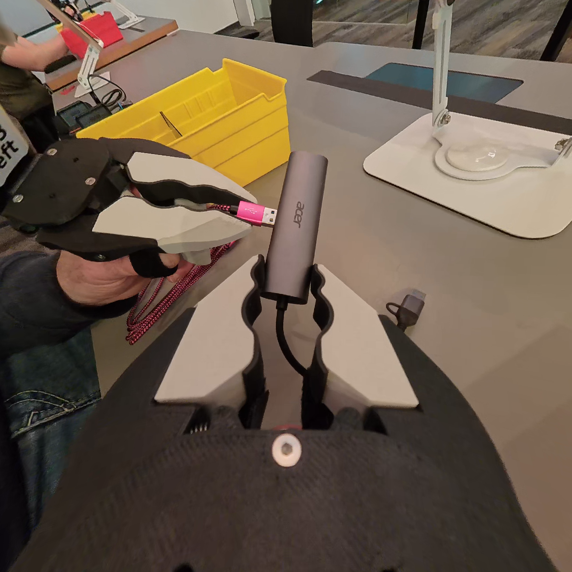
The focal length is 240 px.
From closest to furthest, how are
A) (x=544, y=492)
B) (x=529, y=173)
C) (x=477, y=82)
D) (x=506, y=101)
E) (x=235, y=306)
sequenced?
(x=235, y=306) < (x=544, y=492) < (x=529, y=173) < (x=506, y=101) < (x=477, y=82)

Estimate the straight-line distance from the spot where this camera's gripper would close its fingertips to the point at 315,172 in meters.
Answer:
0.07

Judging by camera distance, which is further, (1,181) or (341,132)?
(341,132)

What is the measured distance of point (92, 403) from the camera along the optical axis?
27.5 cm

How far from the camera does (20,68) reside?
49.63 inches

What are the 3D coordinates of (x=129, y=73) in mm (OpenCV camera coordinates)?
(-683, -927, 1045)

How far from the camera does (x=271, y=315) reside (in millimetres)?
248

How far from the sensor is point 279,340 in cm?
14.1

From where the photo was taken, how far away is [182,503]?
0.139ft

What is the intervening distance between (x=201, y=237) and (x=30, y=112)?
210.2 centimetres

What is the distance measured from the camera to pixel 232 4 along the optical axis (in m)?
3.88

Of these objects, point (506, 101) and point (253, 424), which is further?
point (506, 101)

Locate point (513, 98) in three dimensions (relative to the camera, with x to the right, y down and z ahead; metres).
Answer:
(0.325, -0.267, 0.342)

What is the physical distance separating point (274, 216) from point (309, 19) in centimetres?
115.4

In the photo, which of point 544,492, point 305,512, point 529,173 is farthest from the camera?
point 529,173

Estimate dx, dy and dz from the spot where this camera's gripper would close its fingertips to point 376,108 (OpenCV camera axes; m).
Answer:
(0.156, -0.290, 0.261)

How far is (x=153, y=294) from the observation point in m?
0.29

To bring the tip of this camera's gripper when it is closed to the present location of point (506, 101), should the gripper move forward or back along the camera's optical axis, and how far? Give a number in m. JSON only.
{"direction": "forward", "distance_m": 0.190}

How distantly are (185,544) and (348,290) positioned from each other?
0.09 meters

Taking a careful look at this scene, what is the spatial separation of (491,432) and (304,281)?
0.17 meters

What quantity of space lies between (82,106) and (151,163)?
76.3cm

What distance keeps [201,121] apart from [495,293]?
0.52m

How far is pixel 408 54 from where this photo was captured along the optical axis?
49.5 cm

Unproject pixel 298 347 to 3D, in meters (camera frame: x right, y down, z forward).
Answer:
(0.012, 0.057, 0.223)

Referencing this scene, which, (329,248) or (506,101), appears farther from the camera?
(506,101)

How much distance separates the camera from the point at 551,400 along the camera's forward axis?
0.534 ft

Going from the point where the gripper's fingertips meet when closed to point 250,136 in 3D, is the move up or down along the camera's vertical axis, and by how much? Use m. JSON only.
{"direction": "up", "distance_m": 0.188}
